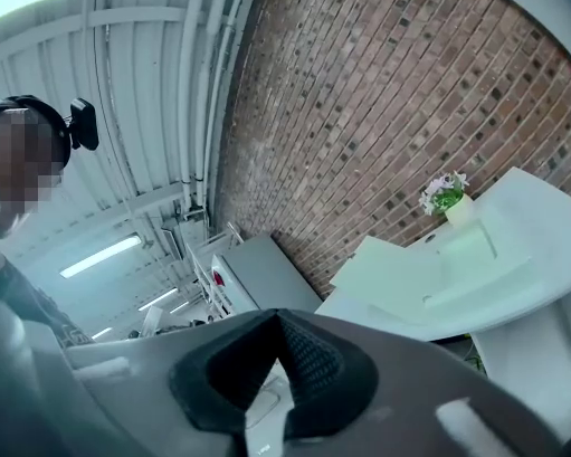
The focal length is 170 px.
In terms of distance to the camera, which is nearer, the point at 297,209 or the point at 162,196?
the point at 297,209

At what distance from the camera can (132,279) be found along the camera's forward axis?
2770mm

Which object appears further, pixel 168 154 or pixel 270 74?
pixel 168 154

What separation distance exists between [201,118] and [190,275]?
13.933 ft

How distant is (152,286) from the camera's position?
3493mm

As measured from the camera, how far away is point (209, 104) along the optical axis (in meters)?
1.182

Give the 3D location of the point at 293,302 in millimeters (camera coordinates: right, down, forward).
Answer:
(67, 603, 1322)

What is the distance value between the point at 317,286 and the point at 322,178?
97.6cm

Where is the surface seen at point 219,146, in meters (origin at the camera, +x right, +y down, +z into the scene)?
(-0.732, -0.917, 1.699)

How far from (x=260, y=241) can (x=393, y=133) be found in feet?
4.146

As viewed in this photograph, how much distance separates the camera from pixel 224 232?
6.844ft

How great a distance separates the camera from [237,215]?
2.047 metres

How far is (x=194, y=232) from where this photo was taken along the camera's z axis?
2.730 metres

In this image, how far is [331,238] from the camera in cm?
117.3

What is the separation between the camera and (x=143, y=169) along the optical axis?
153.3 centimetres

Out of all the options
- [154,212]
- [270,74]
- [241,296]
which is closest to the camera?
[270,74]

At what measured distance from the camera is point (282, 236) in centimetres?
157.5

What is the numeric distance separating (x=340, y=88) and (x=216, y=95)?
1.040 meters

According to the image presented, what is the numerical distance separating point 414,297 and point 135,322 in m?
6.235

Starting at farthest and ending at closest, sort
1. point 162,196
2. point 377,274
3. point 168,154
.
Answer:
point 162,196, point 168,154, point 377,274

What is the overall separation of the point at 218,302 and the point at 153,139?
2347mm

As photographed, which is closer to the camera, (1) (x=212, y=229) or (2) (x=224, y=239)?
(2) (x=224, y=239)

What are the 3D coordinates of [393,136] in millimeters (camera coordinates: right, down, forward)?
(502, -416, 650)
